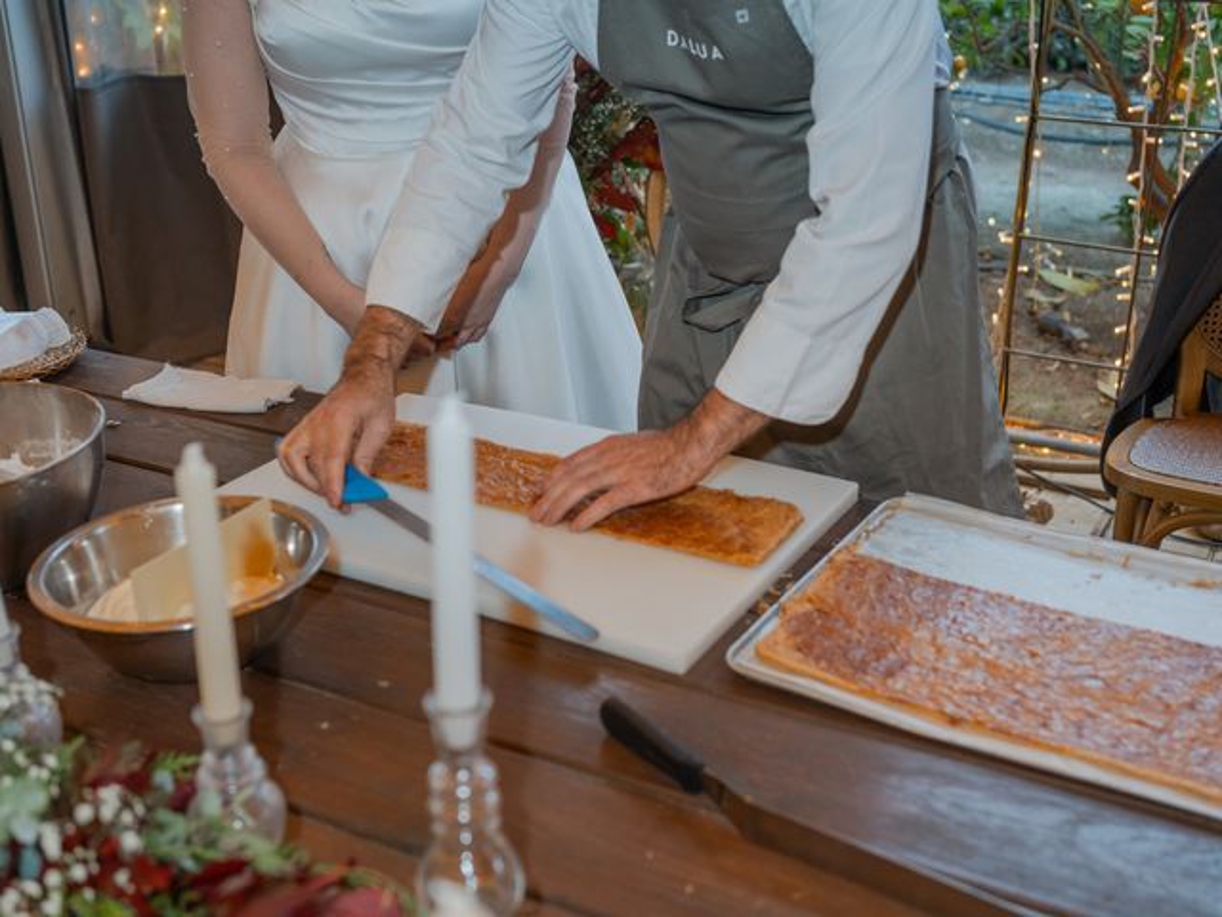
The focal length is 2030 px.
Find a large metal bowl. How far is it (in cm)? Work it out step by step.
Position in the image: (142, 543)
Edges: (31, 597), (317, 570)
Apparent size = √((317 − 31)² + (597 − 570)²) = 287 px
True size ≈ 27.4 cm
Distance = focal length × true size / apparent size = 2030 × 27.4 / 287 = 193.8 cm
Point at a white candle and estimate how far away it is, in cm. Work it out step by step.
Position in the image: (455, 560)
Edges: (451, 396), (459, 709)
Apparent size = √((459 − 451)² + (709 − 396)²) = 313 px
True size ≈ 20.8 cm
Distance = focal length × true size / apparent size = 2030 × 20.8 / 313 = 134.9 cm
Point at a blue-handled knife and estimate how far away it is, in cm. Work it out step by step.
Position in the image: (482, 564)
Edges: (344, 478), (596, 639)
Apparent size = √((596 − 344)² + (639 − 478)²) = 299 px
True size ≈ 28.8 cm
Distance = focal length × true size / apparent size = 2030 × 28.8 / 299 = 195.5 cm
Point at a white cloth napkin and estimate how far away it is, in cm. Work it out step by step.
Position in the image: (210, 392)
Edges: (126, 388), (291, 394)
Apparent size = √((291 − 126)² + (394 − 388)²) = 165 px
True size ≈ 20.9 cm
Distance = focal length × true size / apparent size = 2030 × 20.9 / 165 = 257.1 cm
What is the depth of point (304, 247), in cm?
289.3
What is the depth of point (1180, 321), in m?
3.128
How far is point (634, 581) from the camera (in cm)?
202.9
